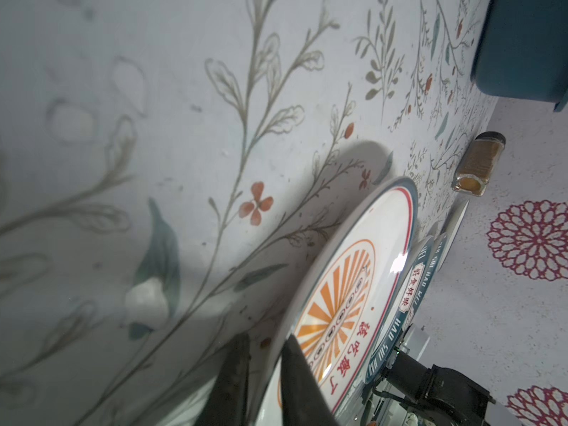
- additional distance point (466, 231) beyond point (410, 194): 52.0 centimetres
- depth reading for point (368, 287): 18.8 centimetres
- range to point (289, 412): 6.1 centimetres
